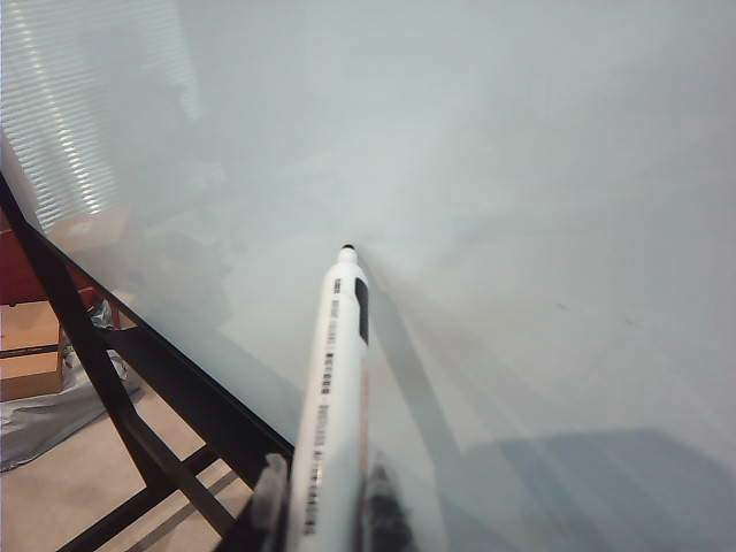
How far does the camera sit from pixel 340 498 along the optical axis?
9.9 centimetres

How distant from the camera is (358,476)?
105 millimetres
